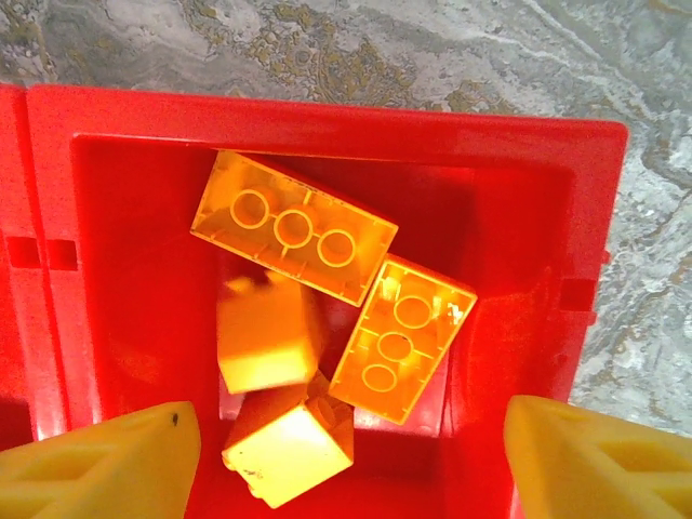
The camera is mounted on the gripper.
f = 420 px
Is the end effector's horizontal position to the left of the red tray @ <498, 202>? yep
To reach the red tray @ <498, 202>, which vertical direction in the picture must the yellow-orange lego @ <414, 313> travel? up
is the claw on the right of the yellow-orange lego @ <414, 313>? nope
